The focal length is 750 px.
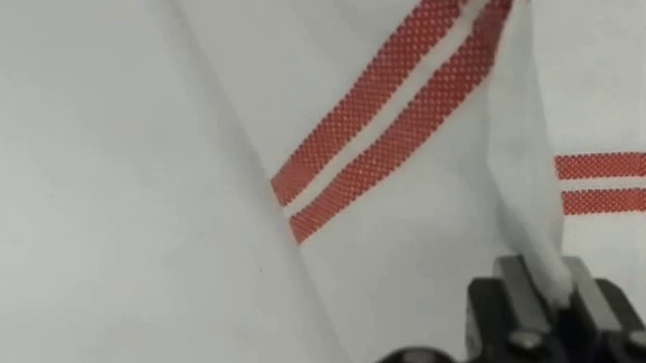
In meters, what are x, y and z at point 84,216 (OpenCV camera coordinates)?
(-0.079, 0.012, 0.262)

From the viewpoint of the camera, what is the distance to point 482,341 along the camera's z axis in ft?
0.45

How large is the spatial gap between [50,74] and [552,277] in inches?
6.93

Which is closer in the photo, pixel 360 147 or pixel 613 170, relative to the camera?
pixel 360 147

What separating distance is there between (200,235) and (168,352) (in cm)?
4.5

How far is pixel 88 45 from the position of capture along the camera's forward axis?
25.3 cm

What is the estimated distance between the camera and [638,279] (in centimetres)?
29.9

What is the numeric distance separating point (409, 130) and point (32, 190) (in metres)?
0.13

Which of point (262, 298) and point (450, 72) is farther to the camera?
point (262, 298)

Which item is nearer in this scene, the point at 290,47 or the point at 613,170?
the point at 290,47

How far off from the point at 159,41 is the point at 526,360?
0.18 m

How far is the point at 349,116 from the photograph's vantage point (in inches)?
10.35

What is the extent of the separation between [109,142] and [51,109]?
0.02m

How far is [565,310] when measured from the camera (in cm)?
14.9

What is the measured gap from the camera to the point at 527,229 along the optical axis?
16.4 cm

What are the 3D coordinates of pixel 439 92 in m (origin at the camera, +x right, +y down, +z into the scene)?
(0.039, -0.030, 0.251)

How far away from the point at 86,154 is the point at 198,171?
0.04 metres

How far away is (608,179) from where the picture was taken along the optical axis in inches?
11.40

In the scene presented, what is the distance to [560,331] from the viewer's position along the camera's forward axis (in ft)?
0.48

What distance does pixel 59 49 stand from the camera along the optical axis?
0.25m

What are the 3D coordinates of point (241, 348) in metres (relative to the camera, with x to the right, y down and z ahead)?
(-0.030, 0.062, 0.278)
